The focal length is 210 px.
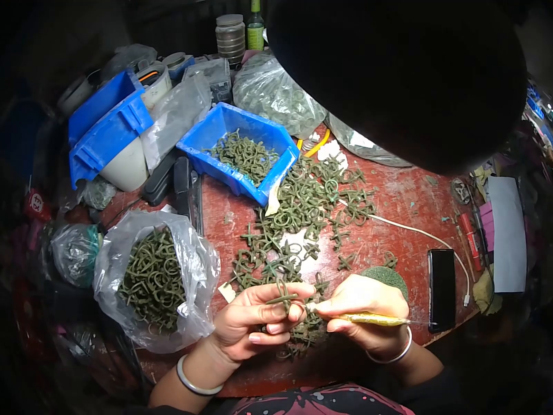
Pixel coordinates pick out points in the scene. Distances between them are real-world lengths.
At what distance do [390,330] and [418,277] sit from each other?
0.698ft

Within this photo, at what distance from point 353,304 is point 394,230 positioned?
0.24 metres

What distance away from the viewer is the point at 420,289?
30.5 cm

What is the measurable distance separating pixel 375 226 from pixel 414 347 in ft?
0.73

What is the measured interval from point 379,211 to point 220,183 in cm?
29.7

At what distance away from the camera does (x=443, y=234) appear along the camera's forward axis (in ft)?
1.14

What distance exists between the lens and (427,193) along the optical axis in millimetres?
383

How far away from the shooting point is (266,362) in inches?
10.42

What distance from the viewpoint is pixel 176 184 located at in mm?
317

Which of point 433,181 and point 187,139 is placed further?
point 433,181

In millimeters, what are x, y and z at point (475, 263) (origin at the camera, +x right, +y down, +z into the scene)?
(449, 123, 312)

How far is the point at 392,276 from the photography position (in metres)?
0.29

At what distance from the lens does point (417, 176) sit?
0.40 meters

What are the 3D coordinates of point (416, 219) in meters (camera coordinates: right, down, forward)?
(0.279, 0.022, 0.360)

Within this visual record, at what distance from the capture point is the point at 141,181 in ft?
1.21

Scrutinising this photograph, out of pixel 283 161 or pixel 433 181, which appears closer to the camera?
pixel 283 161

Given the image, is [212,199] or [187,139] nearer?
[187,139]

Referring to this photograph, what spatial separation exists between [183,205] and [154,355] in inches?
10.60

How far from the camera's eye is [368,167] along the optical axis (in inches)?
15.74

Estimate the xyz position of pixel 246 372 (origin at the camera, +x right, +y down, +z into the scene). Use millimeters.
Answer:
(-55, 256, 259)

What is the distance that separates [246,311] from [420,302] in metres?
0.32
